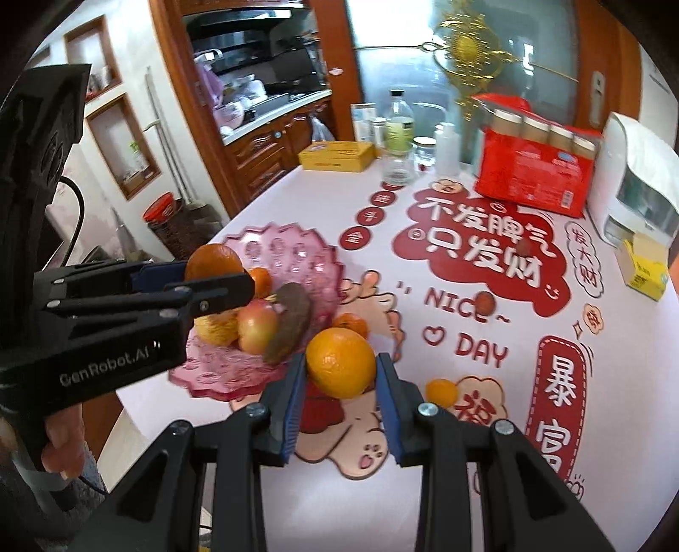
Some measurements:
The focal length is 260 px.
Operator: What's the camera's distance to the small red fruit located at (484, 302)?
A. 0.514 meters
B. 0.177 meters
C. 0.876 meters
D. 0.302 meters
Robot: D
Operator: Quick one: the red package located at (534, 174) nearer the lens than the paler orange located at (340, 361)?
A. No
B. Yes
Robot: A
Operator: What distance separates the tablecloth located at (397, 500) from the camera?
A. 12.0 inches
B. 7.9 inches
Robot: B
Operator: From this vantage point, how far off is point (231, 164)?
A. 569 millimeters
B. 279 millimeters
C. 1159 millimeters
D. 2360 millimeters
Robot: C
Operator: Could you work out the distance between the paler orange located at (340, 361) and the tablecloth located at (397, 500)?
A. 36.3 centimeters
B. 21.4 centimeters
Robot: B
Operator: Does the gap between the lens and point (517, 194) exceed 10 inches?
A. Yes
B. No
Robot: A
